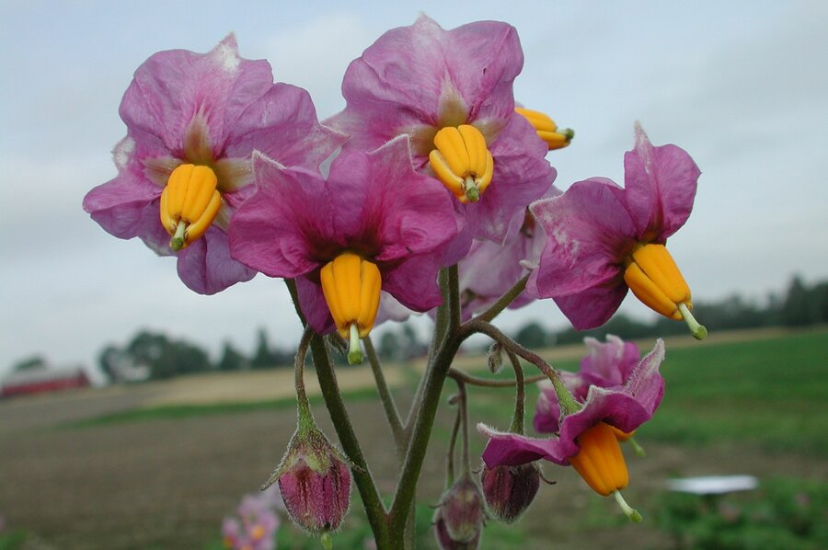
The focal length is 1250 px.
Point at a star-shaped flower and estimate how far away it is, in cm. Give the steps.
Pixel: (201, 154)
Edge pixels: (146, 243), (260, 61)
Size in the image = √((260 - 146)² + (243 - 61)²) = 215 px
True size ≈ 2.8 cm
Distance from the camera = focal length × true size / size in the image = 1250 × 2.8 / 215 = 16.3 cm
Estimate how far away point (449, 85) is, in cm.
16.6
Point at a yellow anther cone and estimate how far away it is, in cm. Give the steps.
Pixel: (603, 464)
Edge pixels: (588, 429), (632, 521)
Size in the image = √((632 - 588)² + (521 - 429)²) = 102 px
True size ≈ 1.3 cm
Distance from the camera = focal length × true size / size in the image = 1250 × 1.3 / 102 = 15.9 cm
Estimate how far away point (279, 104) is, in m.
0.157
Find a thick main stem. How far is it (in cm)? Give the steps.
Pixel: (428, 402)
Edge pixels: (395, 532), (455, 266)
Size in the image = √((455 - 395)² + (532 - 266)²) = 273 px
True size ≈ 3.9 cm
Distance from the camera = focal length × true size / size in the image = 1250 × 3.9 / 273 = 17.9 cm
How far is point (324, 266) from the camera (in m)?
0.156
